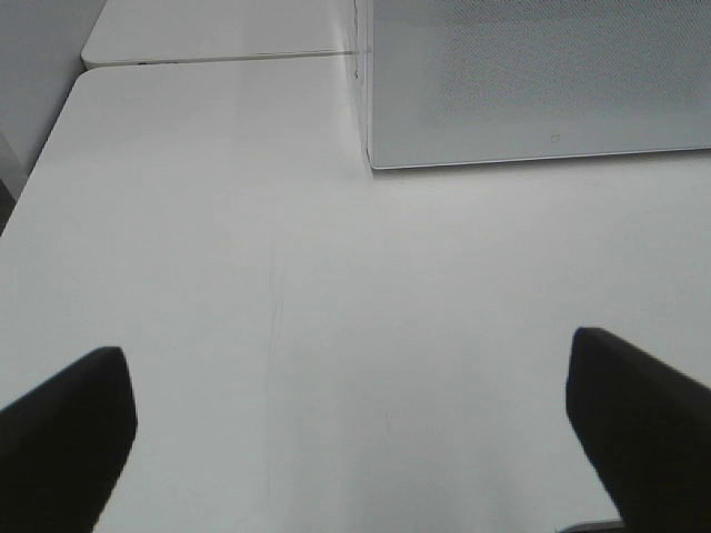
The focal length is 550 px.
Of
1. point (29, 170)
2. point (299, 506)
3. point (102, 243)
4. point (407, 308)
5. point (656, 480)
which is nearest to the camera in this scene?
point (656, 480)

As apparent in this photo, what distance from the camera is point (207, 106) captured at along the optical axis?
2.118ft

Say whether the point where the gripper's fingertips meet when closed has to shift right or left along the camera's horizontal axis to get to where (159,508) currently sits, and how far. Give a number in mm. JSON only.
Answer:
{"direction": "left", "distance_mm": 124}

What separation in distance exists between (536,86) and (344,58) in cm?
29.8

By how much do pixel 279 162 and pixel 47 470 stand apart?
0.501 m

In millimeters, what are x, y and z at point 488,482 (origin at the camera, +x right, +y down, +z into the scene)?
(87, 155, 357)

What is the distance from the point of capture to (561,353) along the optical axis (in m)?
0.417

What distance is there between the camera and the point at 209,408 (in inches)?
15.65

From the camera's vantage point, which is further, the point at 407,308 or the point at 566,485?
the point at 407,308

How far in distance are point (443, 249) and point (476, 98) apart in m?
0.136

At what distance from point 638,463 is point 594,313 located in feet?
1.212

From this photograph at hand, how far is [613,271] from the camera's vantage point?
18.34 inches

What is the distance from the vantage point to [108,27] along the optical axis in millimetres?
775

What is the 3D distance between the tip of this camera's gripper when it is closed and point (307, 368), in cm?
30.4

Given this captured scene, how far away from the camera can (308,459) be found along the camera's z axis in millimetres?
371

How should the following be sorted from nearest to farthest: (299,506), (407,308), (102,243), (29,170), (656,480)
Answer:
(656,480) < (299,506) < (407,308) < (102,243) < (29,170)

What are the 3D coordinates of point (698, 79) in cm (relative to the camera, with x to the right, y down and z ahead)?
(30.3, -14.3, 48.7)

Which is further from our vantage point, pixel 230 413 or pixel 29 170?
pixel 29 170

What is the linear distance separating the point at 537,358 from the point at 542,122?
22.4cm

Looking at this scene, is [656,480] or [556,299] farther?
[556,299]

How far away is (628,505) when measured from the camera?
0.333ft

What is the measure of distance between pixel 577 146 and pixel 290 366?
0.346 meters

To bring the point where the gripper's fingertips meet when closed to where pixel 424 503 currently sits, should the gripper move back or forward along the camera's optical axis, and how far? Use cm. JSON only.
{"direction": "forward", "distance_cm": 22.9}

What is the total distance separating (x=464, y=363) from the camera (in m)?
0.414

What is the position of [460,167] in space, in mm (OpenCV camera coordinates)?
(109, -77, 558)

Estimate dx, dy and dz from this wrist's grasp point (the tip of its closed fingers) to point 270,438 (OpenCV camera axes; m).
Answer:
(-0.057, 0.104, 0.260)

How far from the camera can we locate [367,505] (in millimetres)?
350
